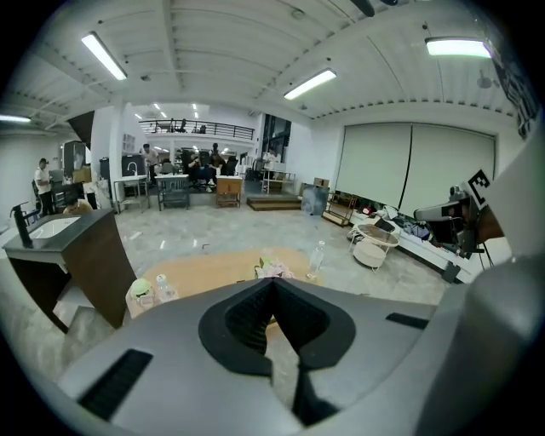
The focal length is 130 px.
Query: camera to the table at (213, 271) distance pls
a: 0.3 m b: 0.6 m
Result: b
Query: What's the depth of the point at (327, 175) in this frame?
a: 3.4 m b: 6.2 m
Result: a
Query: From the camera, how far is the point at (351, 129)?
a: 5.8 m b: 2.7 m c: 1.2 m
Result: b
Query: How far does the camera sit from the point at (229, 222)?
a: 3.4 m b: 7.2 m c: 2.3 m d: 5.0 m
Result: c
Query: How much distance lies between the point at (340, 263) and the table at (213, 271), point to point?
a: 0.8 m b: 0.4 m c: 1.5 m d: 3.0 m
Result: c
Query: Estimate the distance from the camera to the point at (214, 157).
a: 3.4 m b: 4.9 m
Result: a
Query: Give me the depth of the point at (306, 126).
a: 1.8 m b: 0.9 m c: 0.4 m d: 3.5 m
Result: d
